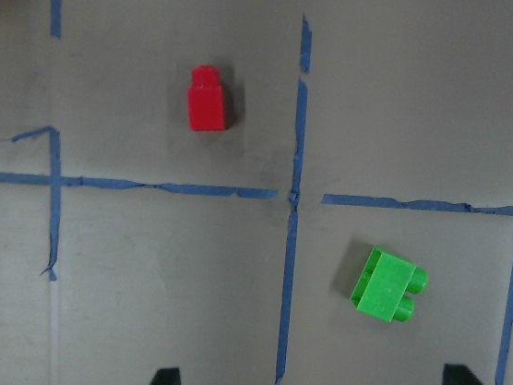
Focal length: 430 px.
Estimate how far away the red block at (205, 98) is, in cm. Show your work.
True size: about 6.0 cm
Endpoints: (203, 65), (208, 130)
Apparent size = sqrt((208 - 203)^2 + (130 - 65)^2) = 65 px
Distance from the camera = focal length * true size / apparent size = 430 * 6.0 / 65 = 39.7 cm
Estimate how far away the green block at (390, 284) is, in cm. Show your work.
True size: about 6.2 cm
Endpoints: (376, 316), (403, 259)
Apparent size = sqrt((403 - 376)^2 + (316 - 259)^2) = 63 px
Distance from the camera = focal length * true size / apparent size = 430 * 6.2 / 63 = 42.3 cm
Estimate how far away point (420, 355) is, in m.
0.466
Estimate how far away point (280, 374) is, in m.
0.465
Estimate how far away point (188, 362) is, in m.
0.460
